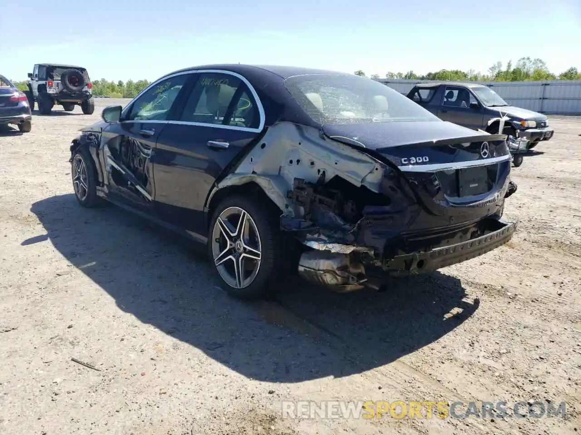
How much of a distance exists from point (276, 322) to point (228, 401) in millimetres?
920

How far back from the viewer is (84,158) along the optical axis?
19.6 feet

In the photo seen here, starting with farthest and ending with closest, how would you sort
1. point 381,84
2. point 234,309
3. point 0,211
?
point 0,211, point 381,84, point 234,309

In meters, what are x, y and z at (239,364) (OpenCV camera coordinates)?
(-0.31, 0.89, 2.95)

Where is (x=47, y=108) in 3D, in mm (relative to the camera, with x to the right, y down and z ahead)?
(-10160, -4552, 20422)

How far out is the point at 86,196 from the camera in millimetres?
6121

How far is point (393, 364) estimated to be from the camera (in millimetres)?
2971

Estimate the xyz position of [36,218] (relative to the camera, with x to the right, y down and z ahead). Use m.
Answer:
(-3.06, 0.01, 5.88)

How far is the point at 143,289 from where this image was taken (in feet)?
13.1

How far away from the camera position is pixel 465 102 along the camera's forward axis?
40.8ft

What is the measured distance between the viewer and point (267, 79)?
3834 millimetres

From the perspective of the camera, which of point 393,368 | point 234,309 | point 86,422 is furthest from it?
point 234,309

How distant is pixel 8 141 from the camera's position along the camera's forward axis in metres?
12.2

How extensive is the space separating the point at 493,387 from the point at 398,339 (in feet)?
2.25

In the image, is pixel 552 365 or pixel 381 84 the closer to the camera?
pixel 552 365

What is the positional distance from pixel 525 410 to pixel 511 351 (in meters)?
0.61

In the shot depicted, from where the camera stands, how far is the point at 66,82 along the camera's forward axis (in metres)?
19.8

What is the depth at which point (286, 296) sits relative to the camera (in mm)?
3869

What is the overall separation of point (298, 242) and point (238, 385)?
3.62 feet

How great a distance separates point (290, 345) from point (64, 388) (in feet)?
4.42

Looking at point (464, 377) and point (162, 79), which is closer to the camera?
point (464, 377)

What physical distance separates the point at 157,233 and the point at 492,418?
12.8 ft
